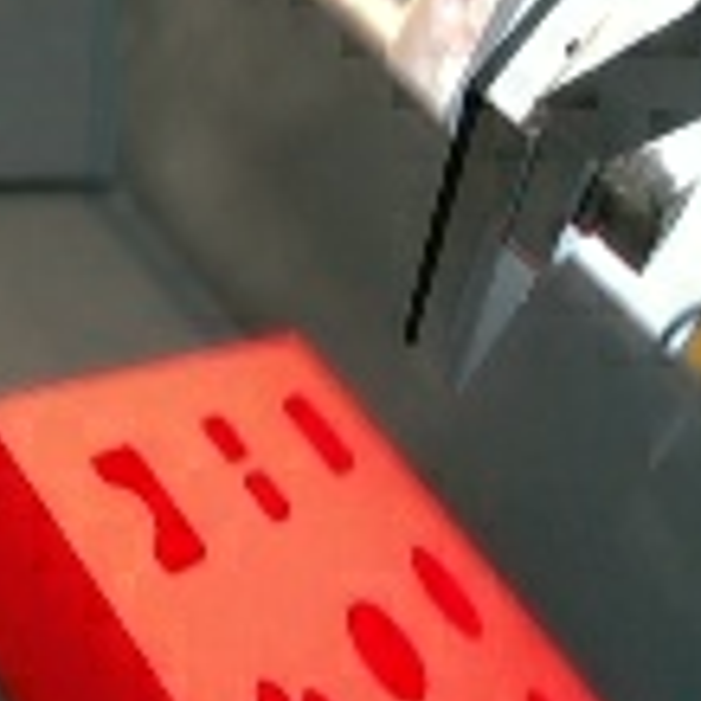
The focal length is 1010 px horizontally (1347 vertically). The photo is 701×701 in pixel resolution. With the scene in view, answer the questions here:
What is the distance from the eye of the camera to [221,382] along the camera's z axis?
431 millimetres

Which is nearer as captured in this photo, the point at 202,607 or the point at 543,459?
the point at 202,607

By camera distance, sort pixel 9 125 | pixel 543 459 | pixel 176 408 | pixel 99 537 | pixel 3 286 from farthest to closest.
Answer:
pixel 543 459, pixel 9 125, pixel 3 286, pixel 176 408, pixel 99 537

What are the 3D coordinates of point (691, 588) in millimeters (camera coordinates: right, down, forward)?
(168, 89, 550)

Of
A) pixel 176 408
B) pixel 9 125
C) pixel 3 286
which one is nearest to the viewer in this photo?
pixel 176 408

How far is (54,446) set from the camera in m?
0.324

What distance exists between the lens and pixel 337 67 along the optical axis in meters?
0.596

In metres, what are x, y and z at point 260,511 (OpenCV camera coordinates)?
(-0.035, 0.046, 0.387)

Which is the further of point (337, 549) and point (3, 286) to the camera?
point (3, 286)

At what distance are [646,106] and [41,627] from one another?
25.3 cm

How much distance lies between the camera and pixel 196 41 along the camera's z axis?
0.616 meters

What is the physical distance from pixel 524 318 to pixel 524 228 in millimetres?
458

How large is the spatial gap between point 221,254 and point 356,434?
0.528 ft

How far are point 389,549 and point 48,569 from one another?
0.560 feet

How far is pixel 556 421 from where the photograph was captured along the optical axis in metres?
0.565

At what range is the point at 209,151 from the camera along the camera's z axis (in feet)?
2.007

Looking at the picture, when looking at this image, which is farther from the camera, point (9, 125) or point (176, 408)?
point (9, 125)

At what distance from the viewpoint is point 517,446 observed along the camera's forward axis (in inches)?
22.41

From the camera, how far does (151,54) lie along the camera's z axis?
0.622 metres

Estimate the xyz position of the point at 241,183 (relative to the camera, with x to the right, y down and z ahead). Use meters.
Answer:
(-0.067, -0.076, 0.606)

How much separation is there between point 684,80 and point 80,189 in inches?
20.85

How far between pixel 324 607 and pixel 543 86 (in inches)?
11.11

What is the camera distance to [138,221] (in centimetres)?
61.5
